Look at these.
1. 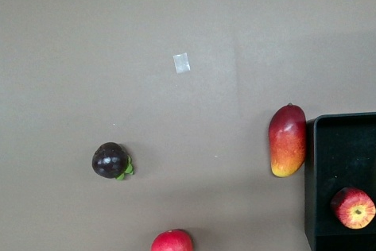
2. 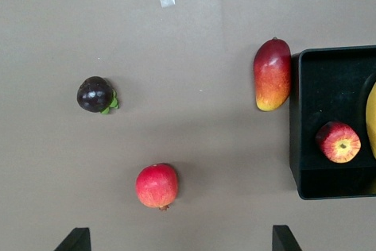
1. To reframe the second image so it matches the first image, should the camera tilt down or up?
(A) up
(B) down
(A)
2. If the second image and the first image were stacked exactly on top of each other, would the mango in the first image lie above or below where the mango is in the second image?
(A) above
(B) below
(B)
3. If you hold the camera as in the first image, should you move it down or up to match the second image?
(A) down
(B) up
(A)
